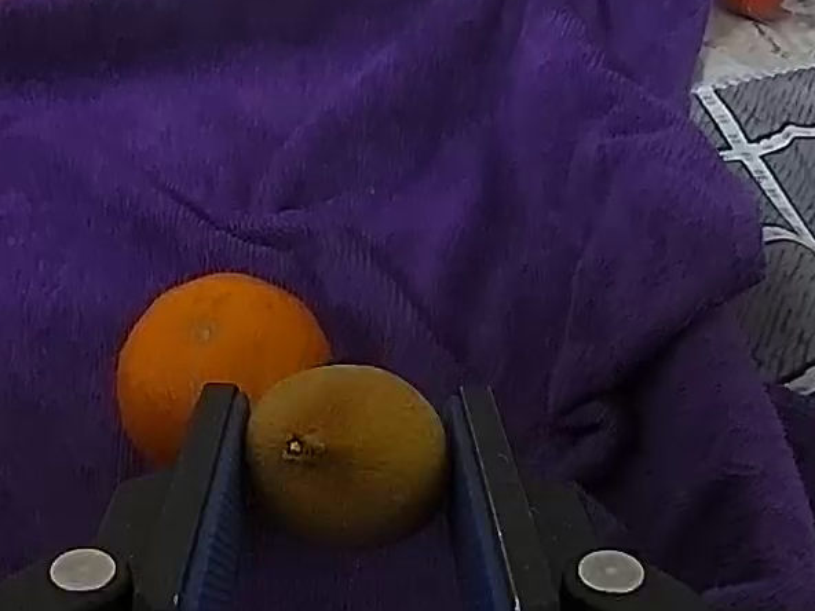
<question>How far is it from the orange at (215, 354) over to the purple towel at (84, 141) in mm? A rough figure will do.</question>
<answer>112 mm</answer>
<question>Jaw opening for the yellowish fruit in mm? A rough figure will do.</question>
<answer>24 mm</answer>
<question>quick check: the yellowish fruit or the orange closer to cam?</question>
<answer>The yellowish fruit</answer>
